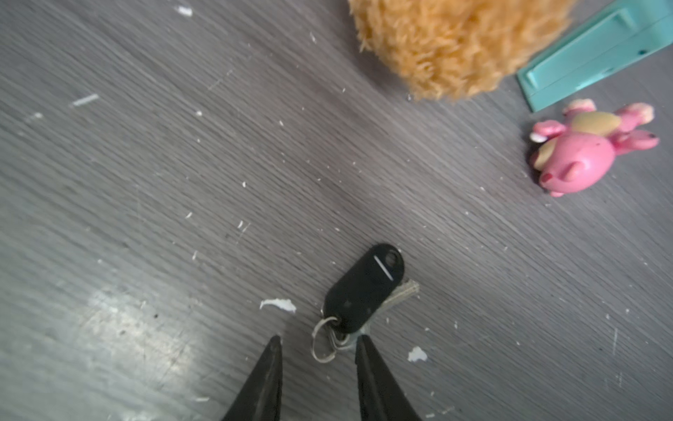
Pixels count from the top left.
Sideways bump of the pink pig with the gripper: leading edge is right or left, camera view? Answer: right
If a gripper meant to grasp the leftmost of the black oblong fob or the pink pig in the image slipped onto the other one, which did it end up grasping? Answer: the pink pig
